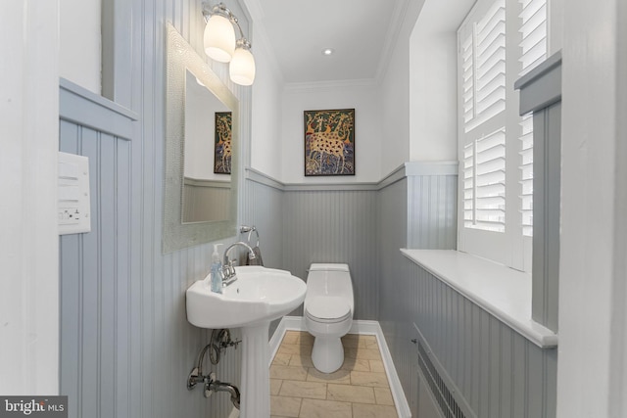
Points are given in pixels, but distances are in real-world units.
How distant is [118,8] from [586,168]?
3.44ft

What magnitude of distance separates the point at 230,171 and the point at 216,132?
23 cm

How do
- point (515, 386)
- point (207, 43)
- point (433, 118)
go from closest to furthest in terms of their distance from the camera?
1. point (515, 386)
2. point (207, 43)
3. point (433, 118)

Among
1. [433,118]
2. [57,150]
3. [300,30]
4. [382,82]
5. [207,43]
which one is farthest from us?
[382,82]

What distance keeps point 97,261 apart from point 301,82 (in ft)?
7.62

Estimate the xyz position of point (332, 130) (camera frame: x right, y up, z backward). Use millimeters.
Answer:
(186, 763, -2486)

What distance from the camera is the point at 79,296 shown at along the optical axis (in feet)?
1.92

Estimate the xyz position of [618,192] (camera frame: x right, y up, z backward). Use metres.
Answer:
(0.37, 0.02, -0.31)

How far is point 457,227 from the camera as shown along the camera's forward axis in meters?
1.46

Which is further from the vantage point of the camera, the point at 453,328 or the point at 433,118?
the point at 433,118

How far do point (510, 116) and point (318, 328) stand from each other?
61.3 inches

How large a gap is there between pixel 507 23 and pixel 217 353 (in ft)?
6.24

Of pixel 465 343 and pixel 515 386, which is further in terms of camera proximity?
pixel 465 343

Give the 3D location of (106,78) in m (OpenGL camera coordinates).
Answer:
(-0.54, 0.34, -0.66)

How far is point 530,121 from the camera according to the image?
920 millimetres

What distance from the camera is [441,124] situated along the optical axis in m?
1.49

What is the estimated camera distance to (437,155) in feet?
4.91

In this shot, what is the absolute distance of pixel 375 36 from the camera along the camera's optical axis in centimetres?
186

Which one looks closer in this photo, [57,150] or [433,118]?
[57,150]

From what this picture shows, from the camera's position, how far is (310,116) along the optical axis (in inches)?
98.7

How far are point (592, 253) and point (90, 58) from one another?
1057 mm

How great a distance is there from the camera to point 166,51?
87cm

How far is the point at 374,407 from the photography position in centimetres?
152
